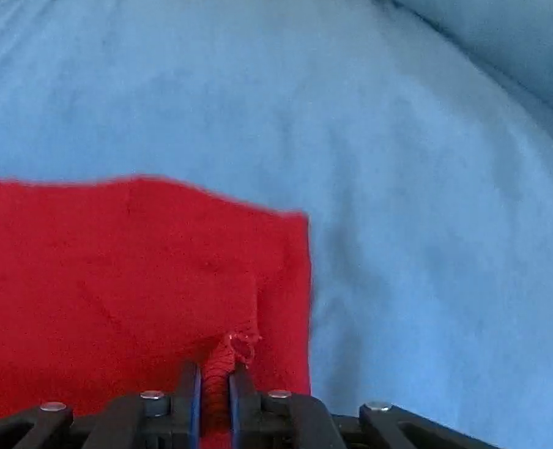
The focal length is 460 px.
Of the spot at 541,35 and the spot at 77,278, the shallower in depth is the spot at 77,278.
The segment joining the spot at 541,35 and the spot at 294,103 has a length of 9.2 inches.
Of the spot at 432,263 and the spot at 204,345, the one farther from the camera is the spot at 432,263.
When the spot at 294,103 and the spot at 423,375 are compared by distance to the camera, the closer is the spot at 423,375.
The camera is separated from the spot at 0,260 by 6.9 inches.
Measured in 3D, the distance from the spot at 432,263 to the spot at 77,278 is 6.1 inches.
